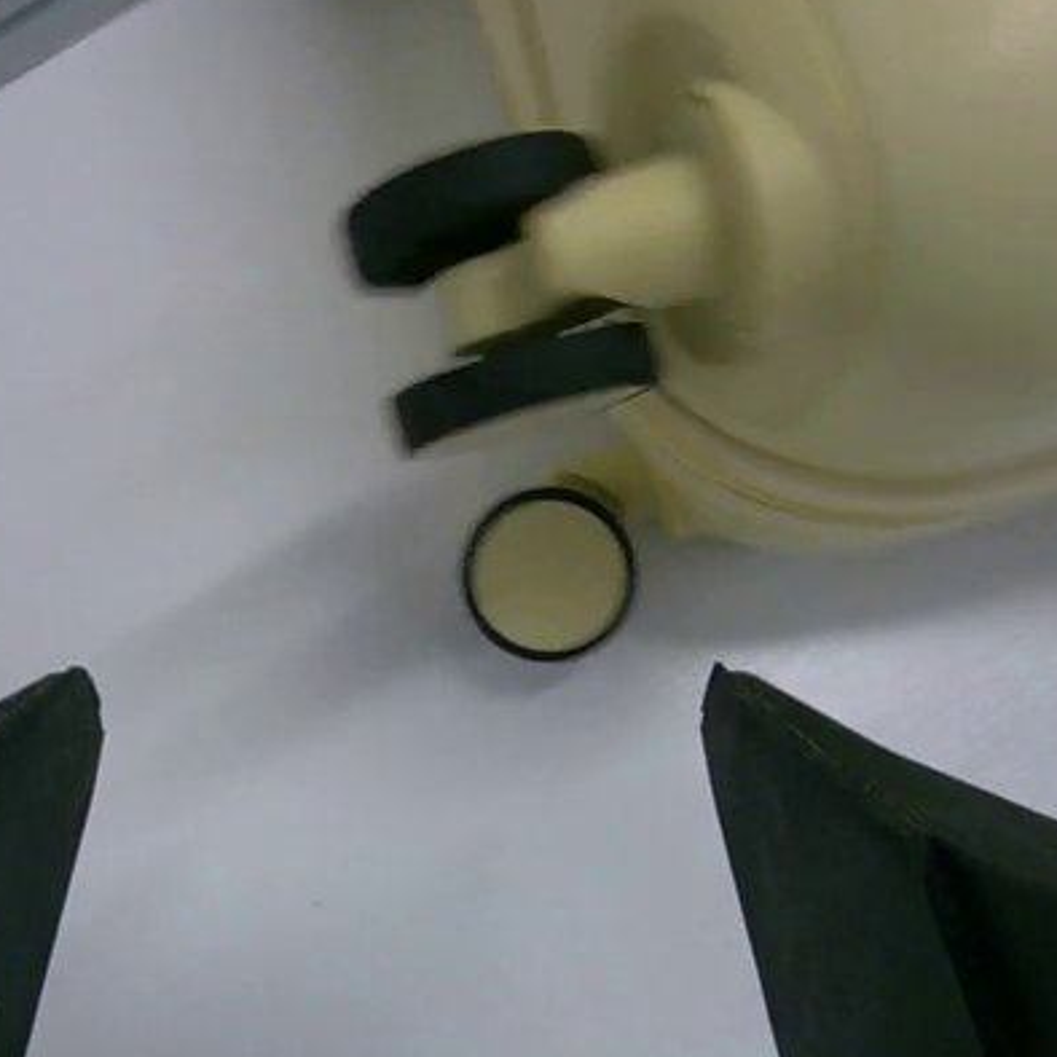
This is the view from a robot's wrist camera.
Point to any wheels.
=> (489, 285)
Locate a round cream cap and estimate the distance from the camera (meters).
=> (548, 572), 0.337 m
